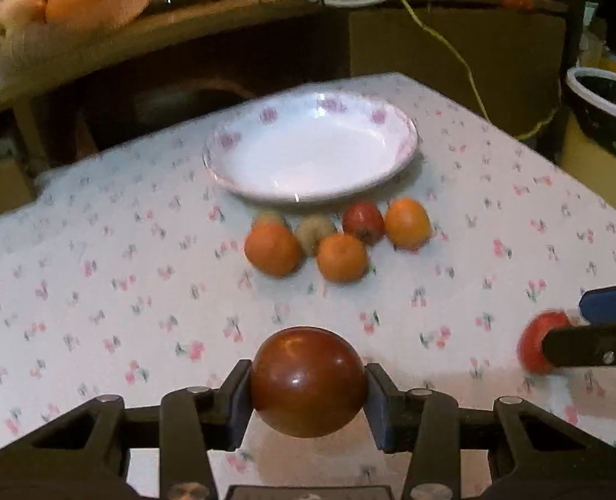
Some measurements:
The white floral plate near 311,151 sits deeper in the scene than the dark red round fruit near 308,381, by 247 millimeters.
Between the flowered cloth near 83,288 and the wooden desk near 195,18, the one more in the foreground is the flowered cloth.
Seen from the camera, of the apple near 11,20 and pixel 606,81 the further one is pixel 606,81.
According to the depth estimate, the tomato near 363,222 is 269 millimeters from the camera.
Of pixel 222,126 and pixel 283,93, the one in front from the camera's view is pixel 222,126.
